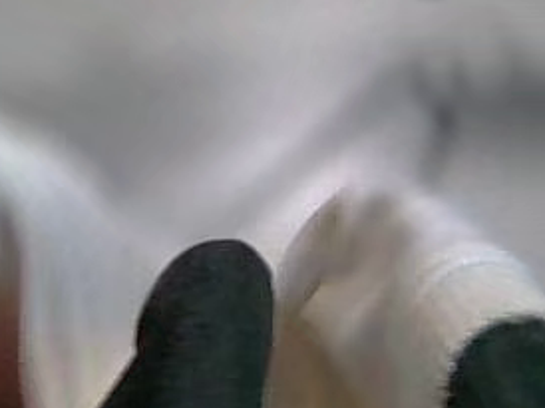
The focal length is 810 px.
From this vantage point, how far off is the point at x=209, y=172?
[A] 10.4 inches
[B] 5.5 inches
[A] 10.4 inches
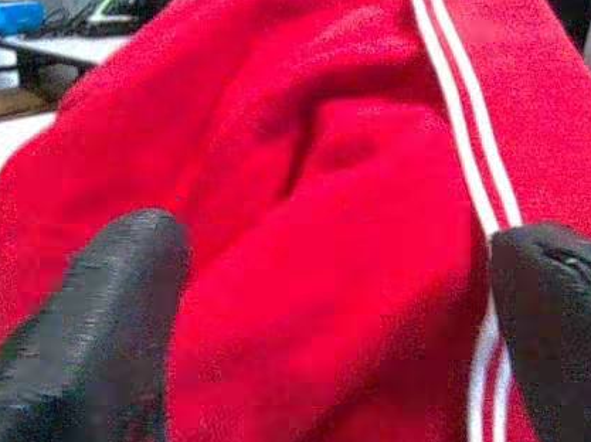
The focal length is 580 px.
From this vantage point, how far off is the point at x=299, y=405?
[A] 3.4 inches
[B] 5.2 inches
[B] 5.2 inches
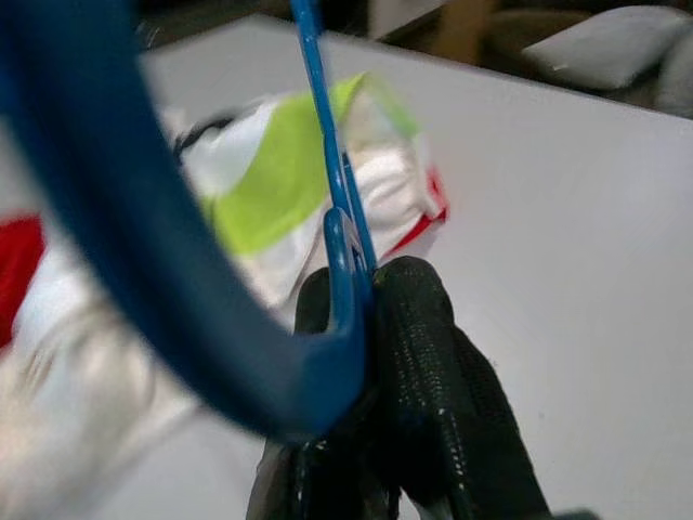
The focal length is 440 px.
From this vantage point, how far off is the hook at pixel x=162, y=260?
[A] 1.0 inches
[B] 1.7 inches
[B] 1.7 inches
